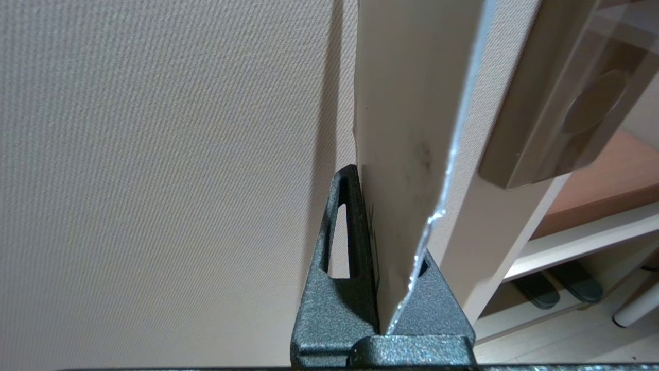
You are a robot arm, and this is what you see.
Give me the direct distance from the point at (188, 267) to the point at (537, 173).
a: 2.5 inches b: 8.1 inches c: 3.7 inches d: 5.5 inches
b
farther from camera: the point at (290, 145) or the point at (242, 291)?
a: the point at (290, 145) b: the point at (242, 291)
b
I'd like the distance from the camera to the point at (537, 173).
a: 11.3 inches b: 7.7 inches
b
